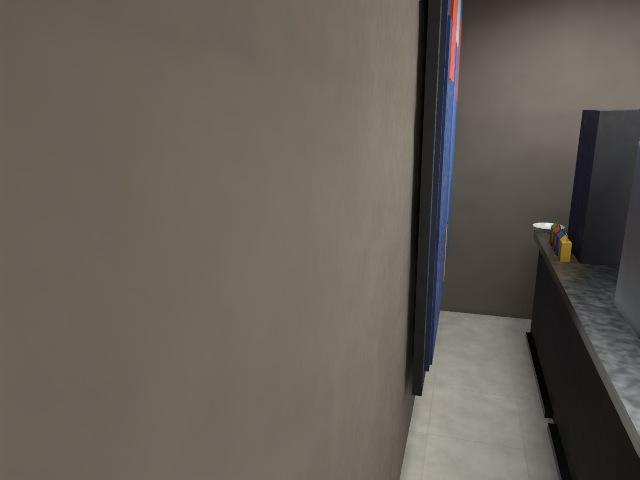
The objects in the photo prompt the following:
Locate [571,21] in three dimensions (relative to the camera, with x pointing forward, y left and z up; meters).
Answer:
(3.880, -1.980, 1.720)

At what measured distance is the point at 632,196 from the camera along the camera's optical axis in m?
2.398

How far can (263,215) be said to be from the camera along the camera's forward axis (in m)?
0.603

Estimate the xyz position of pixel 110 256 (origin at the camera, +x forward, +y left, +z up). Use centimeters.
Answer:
(34.4, 14.6, -1.2)

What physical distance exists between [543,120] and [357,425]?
3629 mm

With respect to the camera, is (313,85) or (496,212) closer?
(313,85)

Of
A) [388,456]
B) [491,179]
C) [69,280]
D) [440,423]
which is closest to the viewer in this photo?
[69,280]

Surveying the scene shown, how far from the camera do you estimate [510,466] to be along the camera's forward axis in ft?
8.886

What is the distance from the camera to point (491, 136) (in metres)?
4.257

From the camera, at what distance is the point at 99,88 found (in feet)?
1.061

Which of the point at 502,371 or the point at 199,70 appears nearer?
the point at 199,70

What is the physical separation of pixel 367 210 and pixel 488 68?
135.13 inches

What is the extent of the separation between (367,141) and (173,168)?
0.842 meters

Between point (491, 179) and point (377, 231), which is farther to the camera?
point (491, 179)

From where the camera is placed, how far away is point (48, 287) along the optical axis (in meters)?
0.293

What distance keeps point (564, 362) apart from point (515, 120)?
216.5cm

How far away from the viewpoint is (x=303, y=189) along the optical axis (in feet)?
2.448

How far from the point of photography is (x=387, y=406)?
191.5 cm

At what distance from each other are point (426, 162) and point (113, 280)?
6.610 feet

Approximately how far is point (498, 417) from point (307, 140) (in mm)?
2943

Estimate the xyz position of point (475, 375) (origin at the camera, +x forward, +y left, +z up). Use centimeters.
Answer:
(362.5, -114.4, -99.7)

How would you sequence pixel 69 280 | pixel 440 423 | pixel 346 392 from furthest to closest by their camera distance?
pixel 440 423
pixel 346 392
pixel 69 280

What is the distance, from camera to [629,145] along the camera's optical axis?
2.983 m
